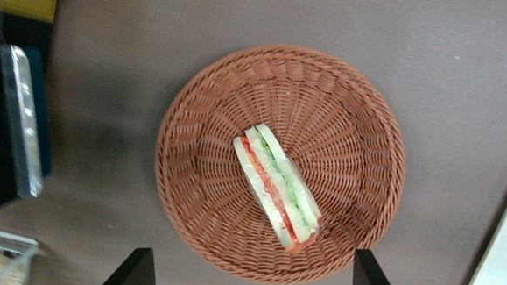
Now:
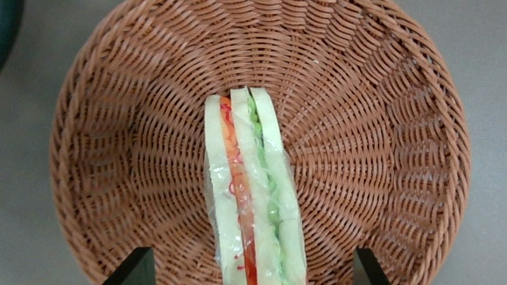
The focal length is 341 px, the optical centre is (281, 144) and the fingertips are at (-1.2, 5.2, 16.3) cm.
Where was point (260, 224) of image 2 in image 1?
[286, 204]
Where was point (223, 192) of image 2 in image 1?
[262, 193]
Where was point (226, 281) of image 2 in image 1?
[278, 236]
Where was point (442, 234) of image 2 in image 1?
[389, 205]
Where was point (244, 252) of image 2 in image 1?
[283, 220]
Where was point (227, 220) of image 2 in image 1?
[269, 207]
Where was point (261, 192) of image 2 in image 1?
[281, 186]
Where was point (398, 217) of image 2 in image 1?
[368, 193]
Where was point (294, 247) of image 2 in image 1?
[307, 208]
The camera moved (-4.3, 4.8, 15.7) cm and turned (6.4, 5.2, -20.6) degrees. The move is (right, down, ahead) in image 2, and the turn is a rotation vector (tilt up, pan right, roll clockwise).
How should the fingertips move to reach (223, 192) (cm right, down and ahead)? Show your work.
Match in image 1: (262, 193)
Lens distortion: small
With the camera's turn undone = (262, 193) rotated by (-6.4, -5.2, 20.6) degrees = (207, 217)
Parallax in y = 217 − 192 = 25 px
Pixels from centre = 217 − 144 = 73 px
Depth = (focal length × move down − pixels from centre × move ahead) / parallax = (341 × 4.8 − 73 × 15.7) / 25 = (1636.8 − 1146.1) / 25 = 490.7 / 25 = 19.6 cm
Right of the camera = (x − centre x) × depth / focal length = (223 − 281) × 19.6 / 341 = -3.3 cm
Down from the camera = (y − centre y) × depth / focal length = (192 − 144) × 19.6 / 341 = 2.8 cm
From the fingertips = (right, down, depth) − fingertips = (-3.3, 2.8, 19.6) − (-1.2, 5.2, 16.3) = (-2.1, -2.4, 3.3) cm
If I closed now, would that point be between the fingertips? no
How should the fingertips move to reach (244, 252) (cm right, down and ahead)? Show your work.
Match in image 1: (283, 220)
Lens distortion: small
With the camera's turn undone = (283, 220) rotated by (-6.4, -5.2, 20.6) degrees = (217, 251)
Parallax in x = 217 − 244 = -27 px
Pixels from centre = 217 − 281 = -64 px
Depth = (focal length × move right − pixels from centre × move ahead) / parallax = (341 × (-4.3) − (-64) × 15.7) / (-27) = (-1466.3 − (-1004.8)) / (-27) = -461.5 / (-27) = 17.1 cm
Right of the camera = (x − centre x) × depth / focal length = (244 − 281) × 17.1 / 341 = -1.9 cm
Down from the camera = (y − centre y) × depth / focal length = (252 − 144) × 17.1 / 341 = 5.4 cm
From the fingertips = (right, down, depth) − fingertips = (-1.9, 5.4, 17.1) − (-1.2, 5.2, 16.3) = (-0.7, 0.2, 0.8) cm
If I closed now, would that point be between the fingertips? maybe
